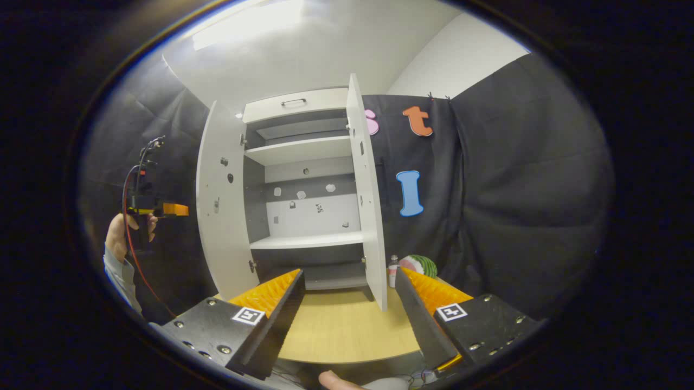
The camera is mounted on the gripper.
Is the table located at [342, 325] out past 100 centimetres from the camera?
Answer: no
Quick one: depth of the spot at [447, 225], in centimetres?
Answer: 103.8 centimetres
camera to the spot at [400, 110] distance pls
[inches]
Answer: 41.8 inches
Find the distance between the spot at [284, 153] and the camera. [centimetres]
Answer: 76.8 centimetres
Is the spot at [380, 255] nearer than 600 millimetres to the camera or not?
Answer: yes
